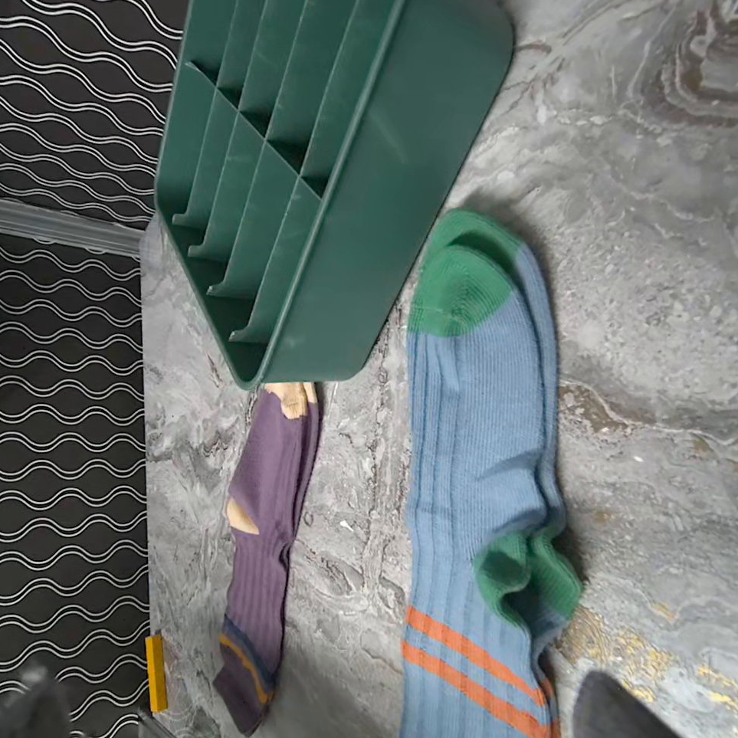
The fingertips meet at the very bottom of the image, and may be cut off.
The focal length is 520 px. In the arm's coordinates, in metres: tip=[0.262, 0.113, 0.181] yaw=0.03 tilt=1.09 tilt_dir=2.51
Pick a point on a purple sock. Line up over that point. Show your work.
Purple sock: pixel (265, 525)
Going straight down, the gripper lands at: (707, 592)
Offset right in the image ~ -0.334 m
Offset up in the image ~ 0.001 m
Image right, in the arm's axes = (cos(yaw), sin(yaw)) = (cos(0.03), sin(0.03)) = (1.000, 0.030)
Image up, in the arm's axes = (-sin(yaw), cos(yaw)) = (-0.030, 1.000)
Move = offset right * image right + offset up * image up = -0.334 * (1.000, 0.030) + 0.001 * (-0.030, 1.000) = (-0.334, -0.009) m
Target = tip + move = (0.262, 0.113) + (-0.334, -0.009) = (-0.072, 0.104) m
Distance to move = sqrt((-0.334)**2 + (-0.009)**2) = 0.334 m
Lined up to begin with (within 0.02 m)? 0.334 >= 0.02, so no
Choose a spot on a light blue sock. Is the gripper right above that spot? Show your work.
Light blue sock: pixel (481, 485)
Going straight down, the gripper lands at: (707, 592)
Offset right in the image ~ -0.096 m
Offset up in the image ~ 0.035 m
Image right, in the arm's axes = (cos(yaw), sin(yaw)) = (cos(0.03), sin(0.03)) = (1.000, 0.030)
Image up, in the arm's axes = (-sin(yaw), cos(yaw)) = (-0.030, 1.000)
Move = offset right * image right + offset up * image up = -0.096 * (1.000, 0.030) + 0.035 * (-0.030, 1.000) = (-0.097, 0.032) m
Target = tip + move = (0.262, 0.113) + (-0.097, 0.032) = (0.165, 0.145) m
Distance to move = sqrt((-0.097)**2 + 0.032**2) = 0.102 m
Lined up (within 0.02 m)? 0.102 >= 0.02, so no
